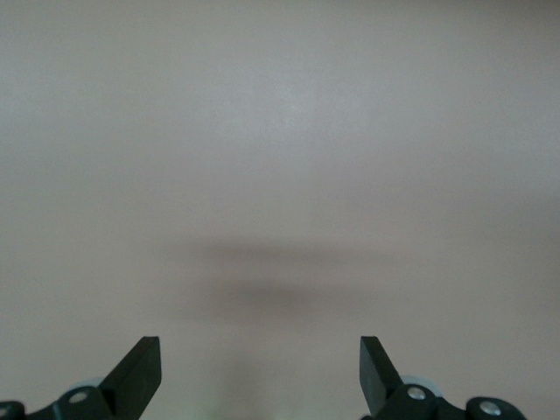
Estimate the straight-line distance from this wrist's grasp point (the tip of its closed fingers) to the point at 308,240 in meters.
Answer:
0.45

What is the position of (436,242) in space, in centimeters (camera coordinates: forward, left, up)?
(59.9, -27.2, -5.1)

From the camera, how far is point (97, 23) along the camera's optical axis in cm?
56.4

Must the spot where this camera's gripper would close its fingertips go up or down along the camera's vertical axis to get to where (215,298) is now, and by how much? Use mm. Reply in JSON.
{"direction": "down", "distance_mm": 96}

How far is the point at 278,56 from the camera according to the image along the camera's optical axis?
562 mm

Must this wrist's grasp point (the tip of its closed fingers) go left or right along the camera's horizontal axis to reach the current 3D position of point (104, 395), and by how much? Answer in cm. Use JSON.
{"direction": "left", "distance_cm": 4.8}

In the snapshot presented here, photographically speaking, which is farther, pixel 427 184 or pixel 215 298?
pixel 215 298

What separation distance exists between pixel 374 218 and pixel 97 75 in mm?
539

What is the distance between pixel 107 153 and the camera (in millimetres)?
596

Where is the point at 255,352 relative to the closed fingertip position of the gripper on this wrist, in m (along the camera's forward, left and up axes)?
(0.478, 0.042, -0.201)

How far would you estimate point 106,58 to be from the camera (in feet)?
1.88

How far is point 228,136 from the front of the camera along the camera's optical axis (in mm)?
584

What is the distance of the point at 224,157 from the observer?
590 millimetres

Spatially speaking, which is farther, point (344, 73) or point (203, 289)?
point (203, 289)

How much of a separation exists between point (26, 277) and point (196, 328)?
0.34 meters

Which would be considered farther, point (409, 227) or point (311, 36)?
point (409, 227)

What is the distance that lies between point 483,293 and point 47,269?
0.81 metres

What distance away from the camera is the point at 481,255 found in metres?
0.60

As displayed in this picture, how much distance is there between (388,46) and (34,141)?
633 millimetres

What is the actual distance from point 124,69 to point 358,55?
15.55 inches

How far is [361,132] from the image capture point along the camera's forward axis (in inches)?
22.66

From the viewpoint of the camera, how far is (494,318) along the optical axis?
2.020ft

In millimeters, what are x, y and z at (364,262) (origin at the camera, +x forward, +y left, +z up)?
(609, -147, -87)

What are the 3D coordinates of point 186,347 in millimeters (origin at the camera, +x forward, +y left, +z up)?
(646, 183, -256)

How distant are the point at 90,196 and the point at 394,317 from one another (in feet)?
1.95
